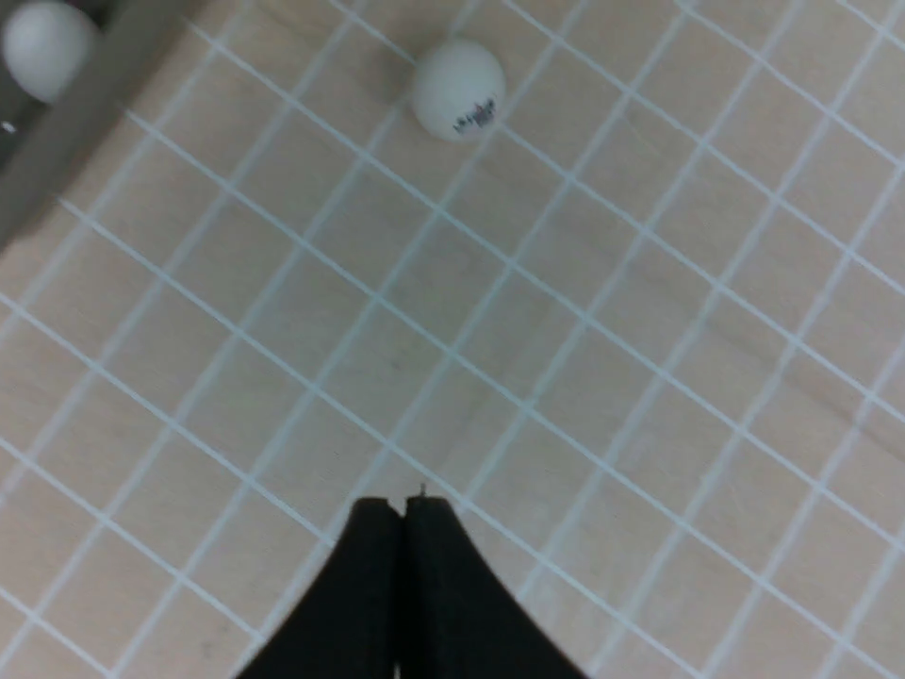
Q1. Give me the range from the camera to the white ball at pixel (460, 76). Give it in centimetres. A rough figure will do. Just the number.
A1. 34

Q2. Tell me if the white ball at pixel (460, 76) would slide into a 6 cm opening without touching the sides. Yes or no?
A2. yes

